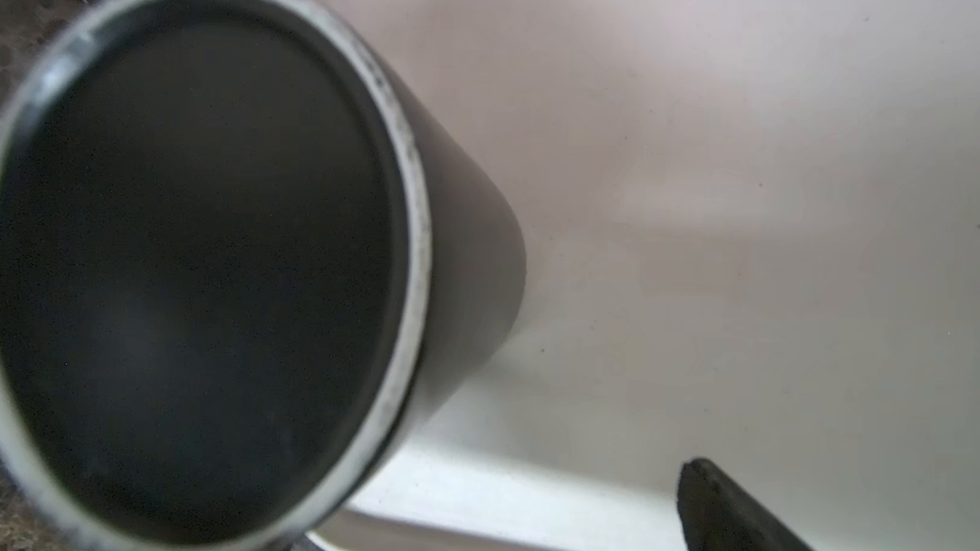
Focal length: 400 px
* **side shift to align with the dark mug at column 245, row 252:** 1.3 in left
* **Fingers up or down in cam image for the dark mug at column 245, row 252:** up
